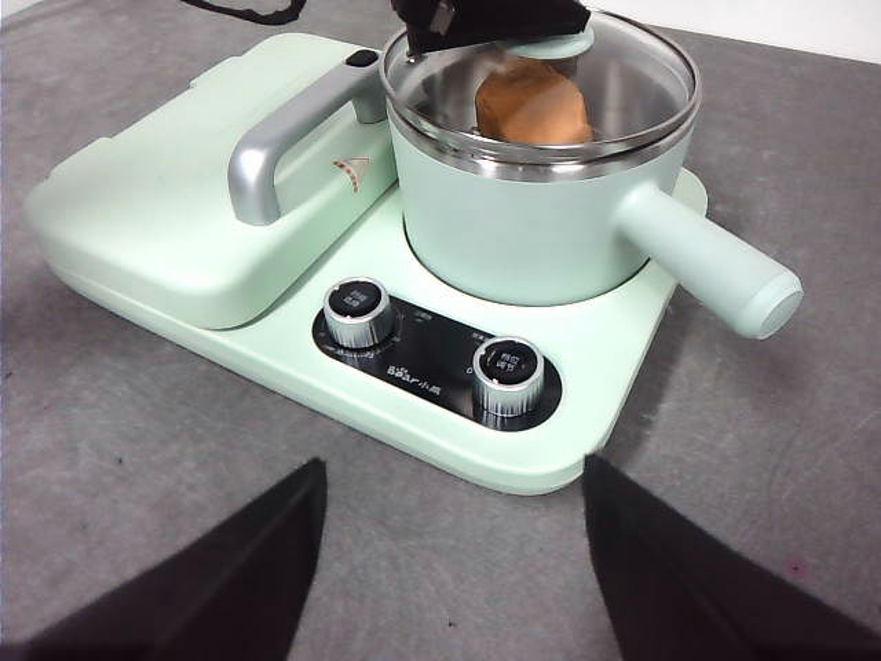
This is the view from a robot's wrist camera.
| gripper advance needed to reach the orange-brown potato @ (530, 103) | 22 centimeters |
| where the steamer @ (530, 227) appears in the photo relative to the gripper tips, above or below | above |
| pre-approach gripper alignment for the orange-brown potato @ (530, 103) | 4 centimeters right, then 6 centimeters up |
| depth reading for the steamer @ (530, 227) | 29 centimeters |
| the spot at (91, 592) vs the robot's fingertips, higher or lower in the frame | lower |
